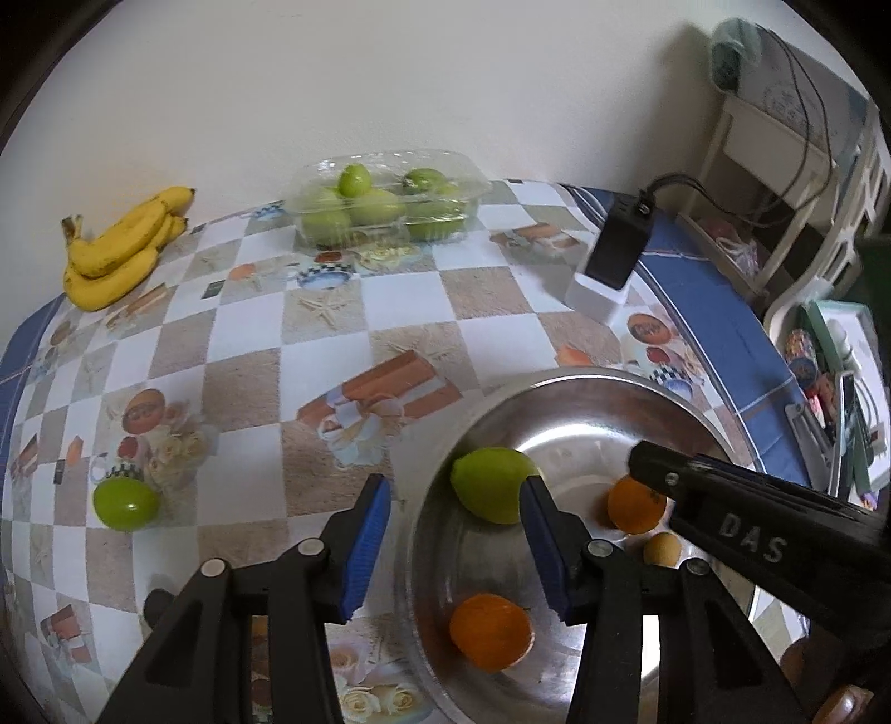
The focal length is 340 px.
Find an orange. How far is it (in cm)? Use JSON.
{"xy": [490, 629], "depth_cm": 12.4}
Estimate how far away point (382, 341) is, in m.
0.240
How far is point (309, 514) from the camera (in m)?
0.174
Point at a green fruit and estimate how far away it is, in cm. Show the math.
Location: (487, 478)
Opposite edges: (475, 515), (506, 448)
Apparent span = sqrt((506 - 475)^2 + (515 - 448)^2) = 74 px
Real span: about 3.7 cm
Depth = focal length * real span / apparent span = 340 * 3.7 / 74 = 17.0 cm
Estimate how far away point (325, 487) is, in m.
0.184
